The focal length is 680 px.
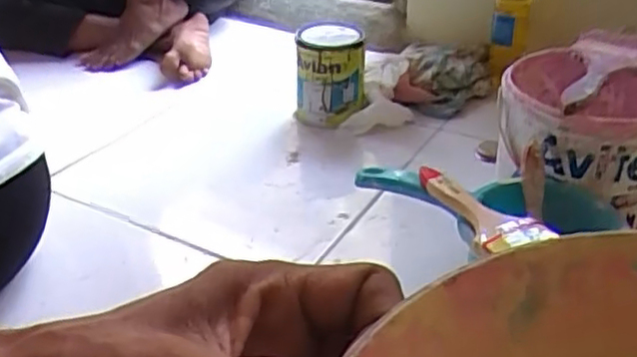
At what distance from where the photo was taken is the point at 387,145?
97.0cm

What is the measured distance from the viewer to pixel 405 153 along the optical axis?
940 mm

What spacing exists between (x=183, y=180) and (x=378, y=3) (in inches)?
19.15

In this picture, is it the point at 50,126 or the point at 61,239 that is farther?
the point at 50,126

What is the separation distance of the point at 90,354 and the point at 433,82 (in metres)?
0.893

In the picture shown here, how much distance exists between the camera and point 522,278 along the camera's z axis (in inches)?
7.05

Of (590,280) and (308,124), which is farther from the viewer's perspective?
(308,124)

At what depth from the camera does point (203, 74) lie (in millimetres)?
1193

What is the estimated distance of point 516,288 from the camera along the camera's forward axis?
182 millimetres

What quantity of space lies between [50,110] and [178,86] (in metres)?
0.326

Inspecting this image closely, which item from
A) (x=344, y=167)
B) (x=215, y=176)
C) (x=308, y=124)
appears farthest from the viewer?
(x=215, y=176)

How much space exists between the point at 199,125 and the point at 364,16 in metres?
0.380

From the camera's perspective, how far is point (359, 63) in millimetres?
959

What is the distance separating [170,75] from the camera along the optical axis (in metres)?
1.187

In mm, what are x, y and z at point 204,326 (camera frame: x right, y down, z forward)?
(-31, 40, 183)

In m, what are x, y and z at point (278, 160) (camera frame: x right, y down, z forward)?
(-0.060, -0.027, 1.003)

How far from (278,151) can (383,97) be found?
18.4 cm

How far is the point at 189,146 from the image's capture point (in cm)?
116.4

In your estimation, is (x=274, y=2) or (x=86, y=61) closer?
(x=86, y=61)

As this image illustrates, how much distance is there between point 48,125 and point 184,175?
1.066 ft

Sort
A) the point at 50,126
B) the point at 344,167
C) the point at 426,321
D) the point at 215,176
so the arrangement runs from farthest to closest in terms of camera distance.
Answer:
1. the point at 50,126
2. the point at 215,176
3. the point at 344,167
4. the point at 426,321

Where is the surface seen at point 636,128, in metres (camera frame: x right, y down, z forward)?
(0.279, -0.044, 0.593)

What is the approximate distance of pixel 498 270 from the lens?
172 millimetres
